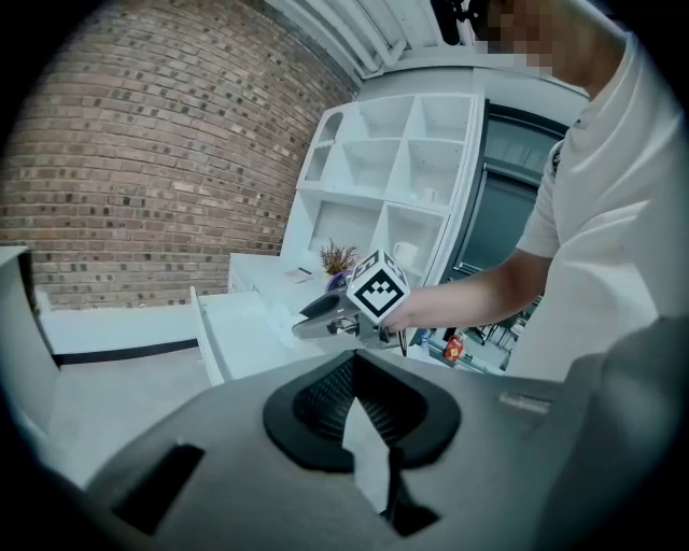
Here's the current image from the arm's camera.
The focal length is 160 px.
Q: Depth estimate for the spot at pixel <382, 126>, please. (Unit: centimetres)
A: 89.9 cm
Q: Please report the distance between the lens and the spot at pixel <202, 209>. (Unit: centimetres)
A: 74.5 cm
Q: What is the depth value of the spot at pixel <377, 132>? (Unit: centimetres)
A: 93.0 cm
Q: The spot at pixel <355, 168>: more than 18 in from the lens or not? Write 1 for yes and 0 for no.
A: 1
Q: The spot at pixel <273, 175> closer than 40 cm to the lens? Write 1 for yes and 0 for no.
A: 0
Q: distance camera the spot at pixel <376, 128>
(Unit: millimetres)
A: 927 mm
